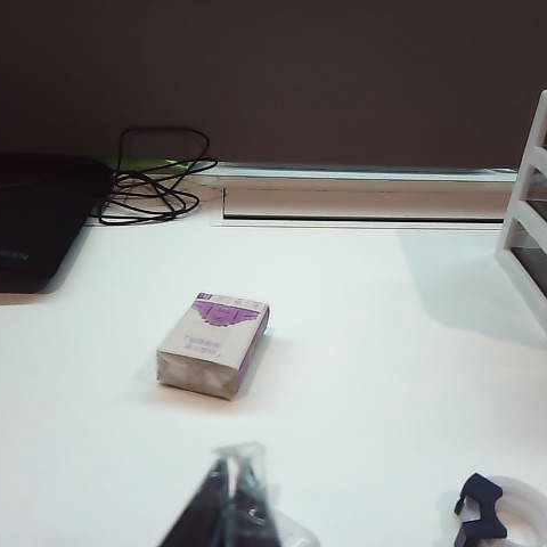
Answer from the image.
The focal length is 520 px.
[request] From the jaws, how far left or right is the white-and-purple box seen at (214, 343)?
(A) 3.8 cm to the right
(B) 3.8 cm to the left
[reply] (B)
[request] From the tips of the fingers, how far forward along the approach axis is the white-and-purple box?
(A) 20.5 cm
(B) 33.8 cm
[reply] (A)
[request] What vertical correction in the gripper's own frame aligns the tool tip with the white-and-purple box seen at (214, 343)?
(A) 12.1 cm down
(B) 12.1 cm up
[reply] (A)
